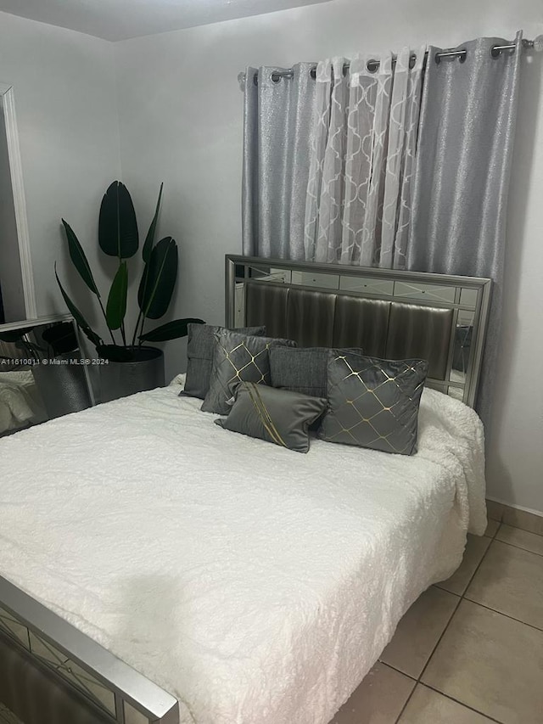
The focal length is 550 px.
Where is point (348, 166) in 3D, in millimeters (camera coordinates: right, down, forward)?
(377, -958, 2703)

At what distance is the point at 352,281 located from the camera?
279 cm

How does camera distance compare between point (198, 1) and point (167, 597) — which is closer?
point (167, 597)

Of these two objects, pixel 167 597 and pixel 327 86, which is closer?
pixel 167 597

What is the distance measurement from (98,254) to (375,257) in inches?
77.6

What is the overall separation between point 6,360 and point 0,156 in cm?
118

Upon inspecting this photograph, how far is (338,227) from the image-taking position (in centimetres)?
284

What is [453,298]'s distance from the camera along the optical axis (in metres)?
2.52

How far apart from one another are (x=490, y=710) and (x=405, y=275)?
5.75 ft

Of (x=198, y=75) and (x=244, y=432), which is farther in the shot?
(x=198, y=75)

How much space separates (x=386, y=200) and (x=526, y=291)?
764mm

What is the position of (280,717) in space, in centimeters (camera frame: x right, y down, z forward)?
(2, 80, 124)

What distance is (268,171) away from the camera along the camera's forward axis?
2980 millimetres

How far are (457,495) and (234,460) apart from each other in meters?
0.90

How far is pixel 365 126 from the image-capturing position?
2646mm

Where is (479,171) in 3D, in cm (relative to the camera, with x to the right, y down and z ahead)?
(91, -84, 241)

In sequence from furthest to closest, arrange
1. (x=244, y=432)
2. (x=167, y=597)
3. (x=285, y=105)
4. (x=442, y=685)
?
(x=285, y=105)
(x=244, y=432)
(x=442, y=685)
(x=167, y=597)

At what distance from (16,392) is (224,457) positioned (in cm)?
174

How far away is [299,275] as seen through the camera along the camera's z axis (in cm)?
295

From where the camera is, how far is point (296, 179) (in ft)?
9.45

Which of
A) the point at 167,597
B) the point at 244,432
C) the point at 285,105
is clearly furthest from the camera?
the point at 285,105

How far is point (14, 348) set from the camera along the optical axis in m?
3.30

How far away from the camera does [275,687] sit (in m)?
1.23
